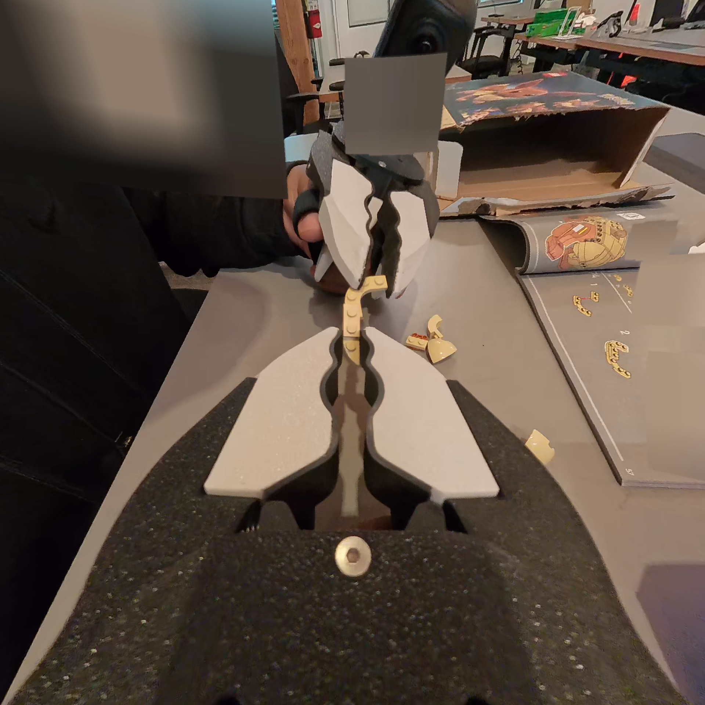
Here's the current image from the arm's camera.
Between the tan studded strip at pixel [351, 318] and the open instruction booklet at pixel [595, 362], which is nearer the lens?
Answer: The tan studded strip.
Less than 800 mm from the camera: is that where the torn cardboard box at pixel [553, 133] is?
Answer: Yes.
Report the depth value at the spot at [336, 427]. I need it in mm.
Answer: 78 mm.
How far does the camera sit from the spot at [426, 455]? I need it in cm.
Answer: 7.2 cm.
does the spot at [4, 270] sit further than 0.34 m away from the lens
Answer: No.
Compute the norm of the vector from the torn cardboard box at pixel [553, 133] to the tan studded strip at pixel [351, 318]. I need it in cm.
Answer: 61.4 cm.
